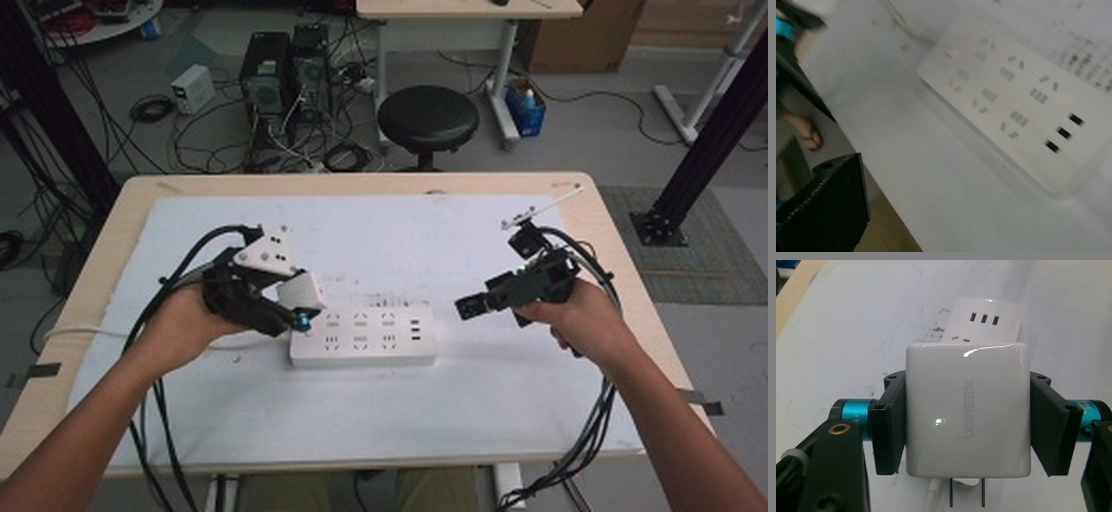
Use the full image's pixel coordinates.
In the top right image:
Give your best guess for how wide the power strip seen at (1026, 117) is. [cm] 8.6 centimeters
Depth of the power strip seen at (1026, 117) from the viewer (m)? 0.258 meters
